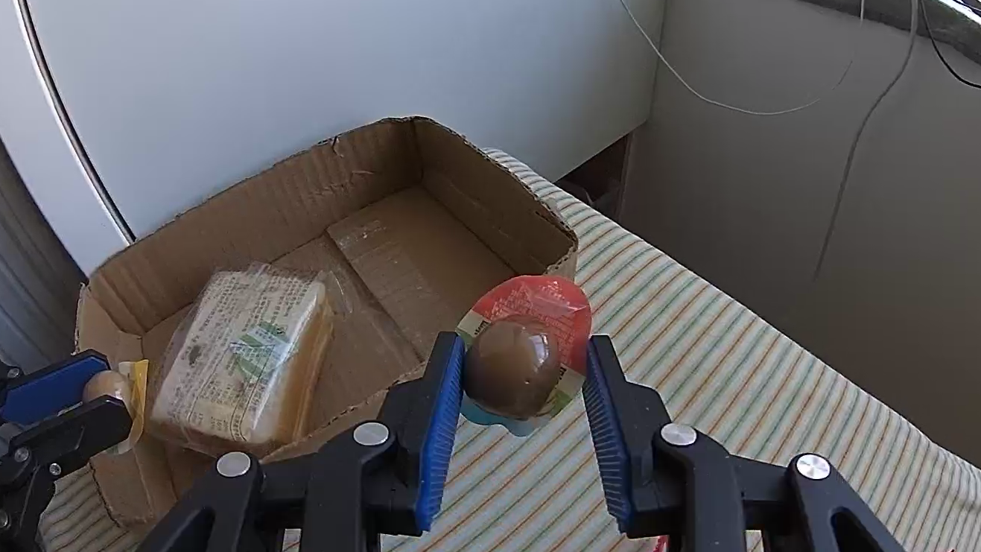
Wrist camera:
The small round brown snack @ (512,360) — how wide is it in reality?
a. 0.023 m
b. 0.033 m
a
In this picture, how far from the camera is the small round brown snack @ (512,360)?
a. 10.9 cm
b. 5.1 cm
a
